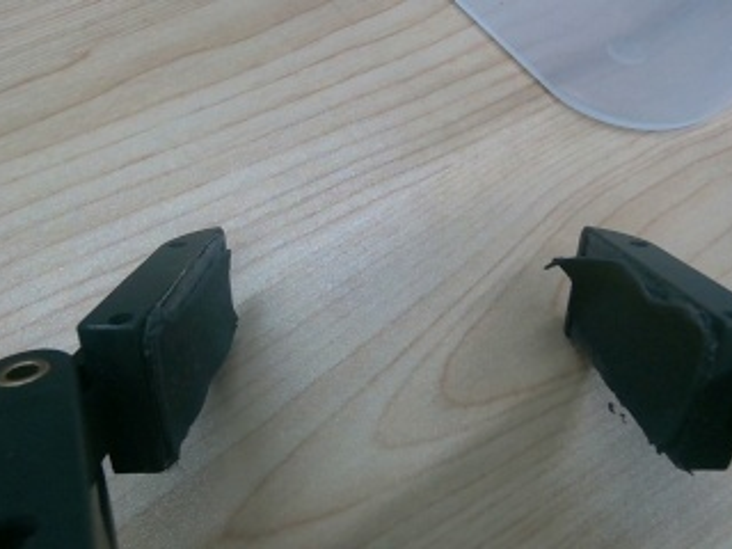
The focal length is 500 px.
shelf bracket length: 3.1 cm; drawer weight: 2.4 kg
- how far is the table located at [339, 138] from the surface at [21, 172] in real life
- roughly 7.8 cm
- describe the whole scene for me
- a black gripper is open above a light surface with a wavy wood grain, and there's nothing between its fingers. the padding on the fingers looks worn, with a ragged edge on the right one. a smooth, see-through whitish item with a rounded corner pokes in from the top right.
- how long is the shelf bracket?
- 3.1 cm
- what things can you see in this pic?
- two black gripper fingers, a wooden surface, and part of a translucent, pale plastic-looking item.
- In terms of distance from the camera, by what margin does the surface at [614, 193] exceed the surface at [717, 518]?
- roughly 2.9 cm
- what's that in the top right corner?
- a translucent whitish flat item with a rounded edge
